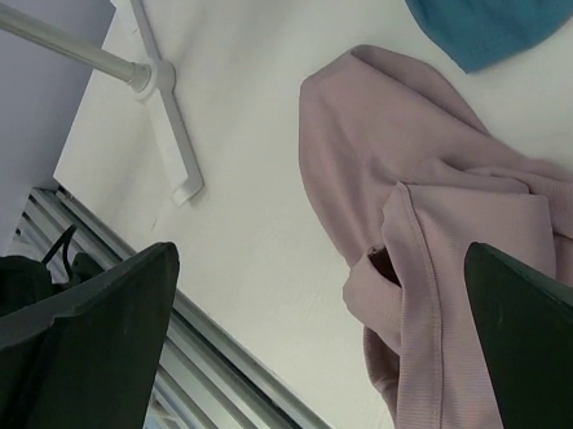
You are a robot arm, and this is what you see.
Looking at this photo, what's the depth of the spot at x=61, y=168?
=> ~78.0cm.
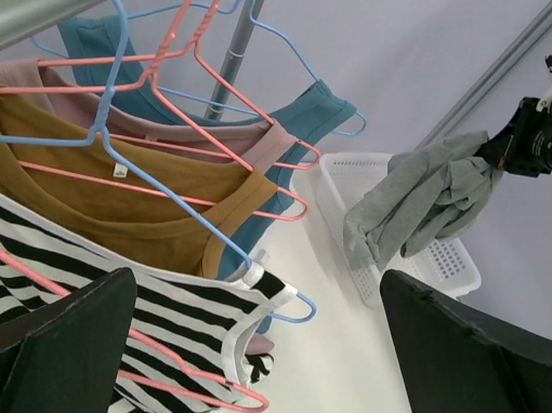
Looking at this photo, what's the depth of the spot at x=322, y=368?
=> ~70.6cm.
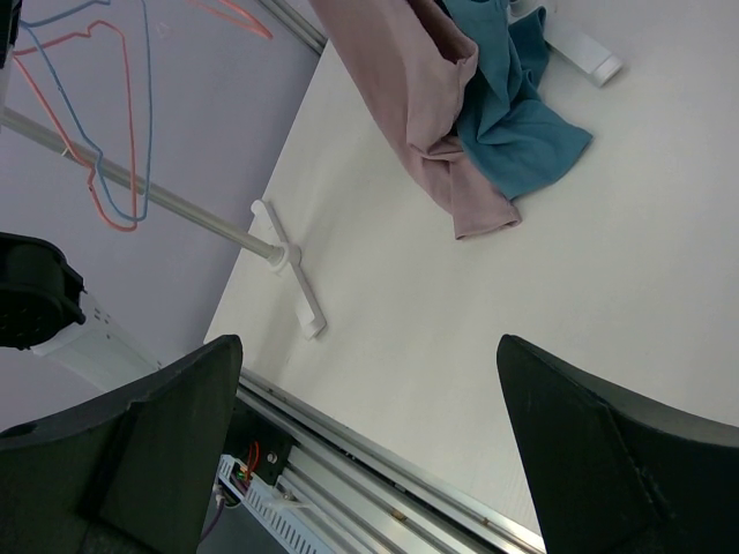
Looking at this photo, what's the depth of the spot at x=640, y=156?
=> ~42.8cm.
